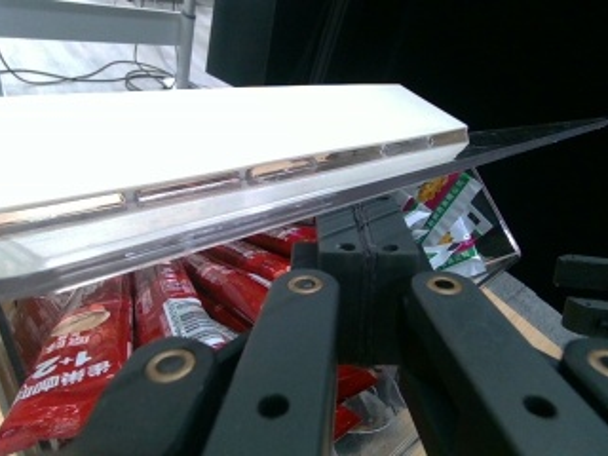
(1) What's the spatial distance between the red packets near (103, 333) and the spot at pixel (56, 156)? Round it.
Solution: 6 centimetres.
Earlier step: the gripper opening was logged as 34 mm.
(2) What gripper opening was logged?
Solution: 34 mm
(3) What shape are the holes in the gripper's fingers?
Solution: Round
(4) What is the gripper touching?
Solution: The gripper appears to be at the edge of a clear container with a white top.
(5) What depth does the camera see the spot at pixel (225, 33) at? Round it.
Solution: 182 centimetres.
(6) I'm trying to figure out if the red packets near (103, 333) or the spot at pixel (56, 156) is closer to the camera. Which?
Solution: The red packets near (103, 333).
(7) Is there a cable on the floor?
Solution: Yes, a dark cable lies on the floor in the background.
